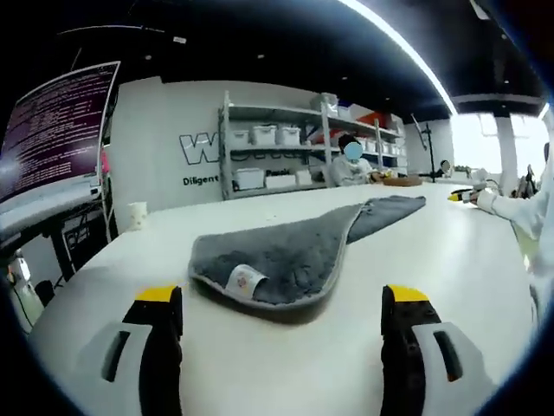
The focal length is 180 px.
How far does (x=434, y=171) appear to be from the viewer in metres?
1.619

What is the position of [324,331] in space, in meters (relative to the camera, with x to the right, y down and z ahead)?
(0.034, 0.096, 0.116)

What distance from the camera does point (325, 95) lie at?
2.593m

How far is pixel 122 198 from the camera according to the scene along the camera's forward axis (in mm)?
1814

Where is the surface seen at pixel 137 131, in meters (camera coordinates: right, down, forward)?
(-2.012, -1.069, 1.821)

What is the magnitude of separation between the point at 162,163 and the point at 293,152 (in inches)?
84.25

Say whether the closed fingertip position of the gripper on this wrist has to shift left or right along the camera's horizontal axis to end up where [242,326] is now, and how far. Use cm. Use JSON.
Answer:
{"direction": "left", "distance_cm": 2.9}

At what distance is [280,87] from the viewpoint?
288.3 cm

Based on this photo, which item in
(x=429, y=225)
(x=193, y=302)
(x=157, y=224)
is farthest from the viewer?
(x=157, y=224)

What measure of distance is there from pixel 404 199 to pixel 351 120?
9.678ft

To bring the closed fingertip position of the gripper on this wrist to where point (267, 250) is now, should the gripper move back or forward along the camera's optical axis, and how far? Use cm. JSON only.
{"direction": "forward", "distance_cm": 13.4}

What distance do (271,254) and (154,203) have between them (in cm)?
258.7

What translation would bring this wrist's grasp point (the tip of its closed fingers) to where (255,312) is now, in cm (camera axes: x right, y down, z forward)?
(-2.0, 4.4, 2.2)

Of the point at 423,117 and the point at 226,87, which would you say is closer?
the point at 226,87

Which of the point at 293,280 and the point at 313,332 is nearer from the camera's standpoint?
the point at 313,332

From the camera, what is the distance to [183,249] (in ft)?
1.004

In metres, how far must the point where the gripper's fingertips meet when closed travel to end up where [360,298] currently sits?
0.091

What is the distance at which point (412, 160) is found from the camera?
499.8 cm

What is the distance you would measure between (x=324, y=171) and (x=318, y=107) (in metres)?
1.530

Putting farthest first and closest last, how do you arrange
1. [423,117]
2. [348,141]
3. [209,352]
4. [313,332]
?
[423,117], [348,141], [313,332], [209,352]

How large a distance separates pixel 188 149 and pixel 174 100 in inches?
33.14

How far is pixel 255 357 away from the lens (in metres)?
0.095

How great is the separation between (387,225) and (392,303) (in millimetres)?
335

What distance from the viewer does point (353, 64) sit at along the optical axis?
2.165 meters

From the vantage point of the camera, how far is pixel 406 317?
6.7cm

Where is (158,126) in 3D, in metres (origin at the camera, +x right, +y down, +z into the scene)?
(-1.748, -1.156, 2.024)

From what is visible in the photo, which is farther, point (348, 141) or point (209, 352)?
point (348, 141)
